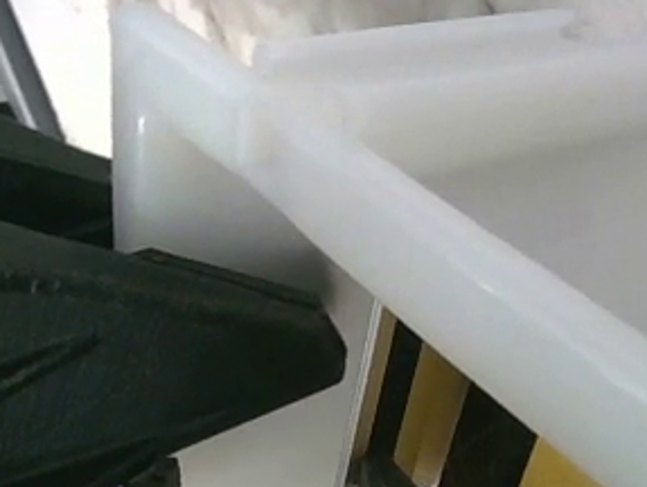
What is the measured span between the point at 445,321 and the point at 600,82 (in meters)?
0.06

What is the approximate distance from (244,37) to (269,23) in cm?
1.2

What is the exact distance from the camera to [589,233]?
9.4 centimetres

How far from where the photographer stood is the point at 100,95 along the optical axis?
0.32m

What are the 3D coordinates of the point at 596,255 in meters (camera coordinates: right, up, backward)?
(0.027, -0.001, -0.090)

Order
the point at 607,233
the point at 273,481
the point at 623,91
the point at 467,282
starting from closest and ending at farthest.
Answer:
the point at 467,282 < the point at 607,233 < the point at 623,91 < the point at 273,481

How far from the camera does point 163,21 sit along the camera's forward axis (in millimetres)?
108

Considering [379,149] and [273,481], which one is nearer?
[379,149]

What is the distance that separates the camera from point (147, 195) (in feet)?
0.39

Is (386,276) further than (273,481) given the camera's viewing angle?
No

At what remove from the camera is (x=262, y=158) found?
3.66 inches

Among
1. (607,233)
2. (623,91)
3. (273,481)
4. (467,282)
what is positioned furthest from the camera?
(273,481)

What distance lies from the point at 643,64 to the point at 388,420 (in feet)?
0.20

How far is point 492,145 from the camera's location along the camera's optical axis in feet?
0.35

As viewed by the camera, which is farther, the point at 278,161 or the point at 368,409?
the point at 368,409

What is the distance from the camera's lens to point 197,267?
0.406ft

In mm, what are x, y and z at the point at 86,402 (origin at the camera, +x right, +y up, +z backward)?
(-34, -23, -123)

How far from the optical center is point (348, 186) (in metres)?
0.09

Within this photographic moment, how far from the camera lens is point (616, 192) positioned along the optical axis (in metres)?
0.10

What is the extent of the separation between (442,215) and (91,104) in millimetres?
271

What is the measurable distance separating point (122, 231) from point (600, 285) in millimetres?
67

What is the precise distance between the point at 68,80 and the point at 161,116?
245 mm

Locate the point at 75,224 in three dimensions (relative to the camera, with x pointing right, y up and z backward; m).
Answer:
(-0.037, 0.003, -0.133)
